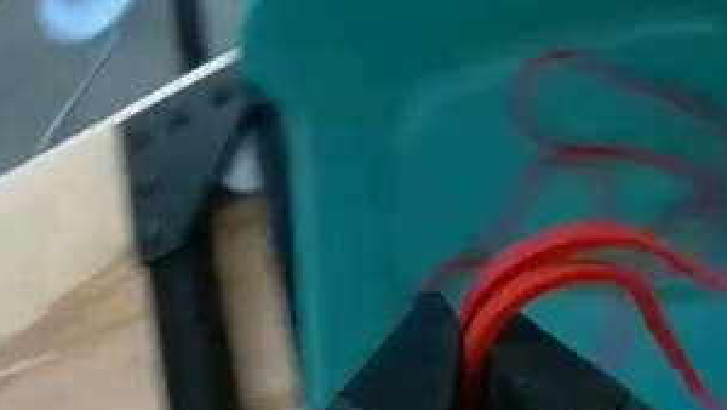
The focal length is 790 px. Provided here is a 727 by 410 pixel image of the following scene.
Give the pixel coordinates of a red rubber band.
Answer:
[575,270]

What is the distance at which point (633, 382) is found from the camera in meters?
0.22

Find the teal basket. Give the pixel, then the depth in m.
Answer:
(335,112), 0.241 m

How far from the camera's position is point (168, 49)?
1.52 meters

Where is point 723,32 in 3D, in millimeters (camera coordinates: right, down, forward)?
(104, -50, 222)

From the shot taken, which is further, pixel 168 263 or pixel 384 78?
pixel 168 263

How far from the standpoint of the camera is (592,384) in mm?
77

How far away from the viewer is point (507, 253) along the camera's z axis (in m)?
0.24

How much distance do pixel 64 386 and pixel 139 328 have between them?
0.04m

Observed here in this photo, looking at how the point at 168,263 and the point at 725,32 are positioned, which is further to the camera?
the point at 168,263

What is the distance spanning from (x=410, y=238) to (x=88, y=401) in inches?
6.09

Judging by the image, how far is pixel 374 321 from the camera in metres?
0.24

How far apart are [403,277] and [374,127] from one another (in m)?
0.05

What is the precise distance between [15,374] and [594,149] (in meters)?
0.26

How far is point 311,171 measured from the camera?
23.1 cm

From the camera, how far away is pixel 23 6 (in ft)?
5.82

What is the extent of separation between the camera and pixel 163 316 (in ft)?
0.93

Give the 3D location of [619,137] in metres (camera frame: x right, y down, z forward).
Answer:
(0.077, -0.021, 0.234)

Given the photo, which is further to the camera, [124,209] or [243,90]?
[124,209]
